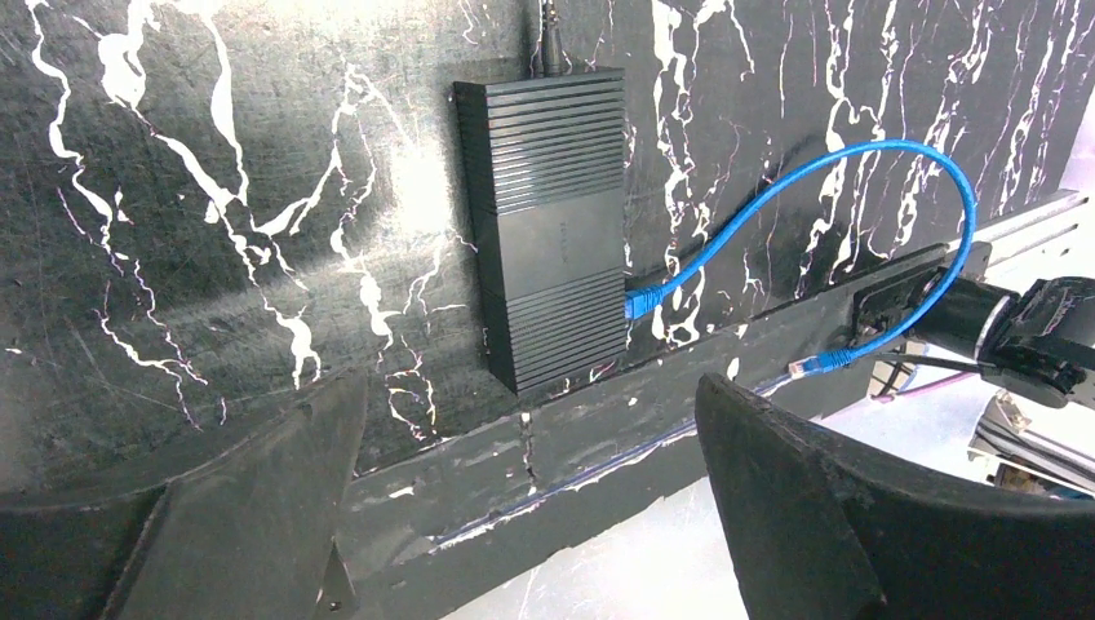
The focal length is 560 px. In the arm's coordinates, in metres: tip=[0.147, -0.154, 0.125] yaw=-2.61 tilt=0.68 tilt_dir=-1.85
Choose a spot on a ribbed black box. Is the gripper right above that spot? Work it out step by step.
Ribbed black box: pixel (548, 233)
Going straight down, the gripper lands at: (395, 260)
Offset right in the picture ≈ 0.060 m
Offset up in the picture ≈ 0.010 m
Picture right, in the arm's axes = (cos(yaw), sin(yaw)) = (cos(-2.61), sin(-2.61)) = (-0.862, -0.507)
Picture up, in the arm's axes = (-sin(yaw), cos(yaw)) = (0.507, -0.862)
Move = offset right * picture right + offset up * picture up = 0.060 * (-0.862, -0.507) + 0.010 * (0.507, -0.862) = (-0.047, -0.039) m
New position = tip + move = (0.147, -0.154) + (-0.047, -0.039) = (0.100, -0.193) m
Length of the move = sqrt((-0.047)^2 + (-0.039)^2) = 0.061 m
Lined up (within 0.02 m)? 0.061 >= 0.02, so no
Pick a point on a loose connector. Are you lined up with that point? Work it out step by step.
Loose connector: pixel (820, 366)
Going straight down, the gripper lands at: (395, 260)
Offset right in the picture ≈ 0.311 m
Offset up in the picture ≈ -0.133 m
Picture right, in the arm's axes = (cos(yaw), sin(yaw)) = (cos(-2.61), sin(-2.61)) = (-0.862, -0.507)
Picture up, in the arm's axes = (-sin(yaw), cos(yaw)) = (0.507, -0.862)
Move = offset right * picture right + offset up * picture up = 0.311 * (-0.862, -0.507) + (-0.133) * (0.507, -0.862) = (-0.336, -0.043) m
New position = tip + move = (0.147, -0.154) + (-0.336, -0.043) = (-0.189, -0.197) m
Length of the move = sqrt((-0.336)^2 + (-0.043)^2) = 0.339 m
Lined up (within 0.02 m)? 0.339 >= 0.02, so no
